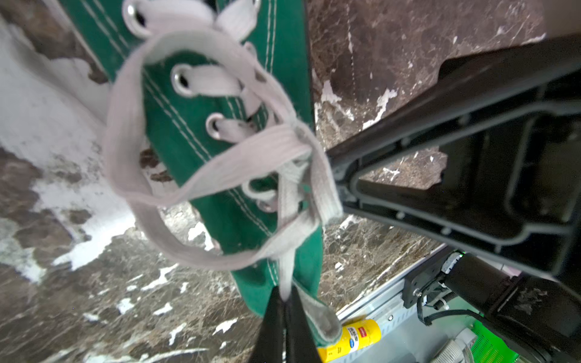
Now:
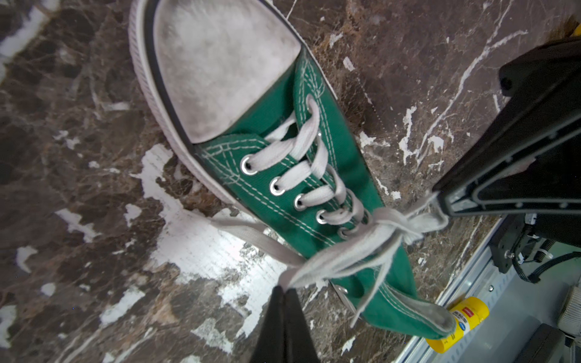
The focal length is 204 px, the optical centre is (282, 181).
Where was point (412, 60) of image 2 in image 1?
[414, 34]
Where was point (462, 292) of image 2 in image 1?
[364, 313]
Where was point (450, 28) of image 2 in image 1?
[462, 28]
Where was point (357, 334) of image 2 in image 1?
[240, 317]
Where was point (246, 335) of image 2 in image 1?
[73, 267]
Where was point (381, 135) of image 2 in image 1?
[348, 101]
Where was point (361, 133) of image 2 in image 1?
[326, 83]
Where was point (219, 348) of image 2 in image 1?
[15, 269]
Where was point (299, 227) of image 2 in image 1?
[169, 118]
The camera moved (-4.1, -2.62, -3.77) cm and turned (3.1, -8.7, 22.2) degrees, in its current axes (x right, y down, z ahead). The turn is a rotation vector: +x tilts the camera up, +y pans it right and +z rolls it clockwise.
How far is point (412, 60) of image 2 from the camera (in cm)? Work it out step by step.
Match in image 1: (414, 34)
Lens distortion: small, but non-square pixels can throw off triangulation
Depth ≈ 17.9 cm
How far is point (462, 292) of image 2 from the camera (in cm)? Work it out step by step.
Match in image 1: (364, 313)
Lens distortion: small, but non-square pixels can throw off triangulation
Depth ≈ 28.6 cm
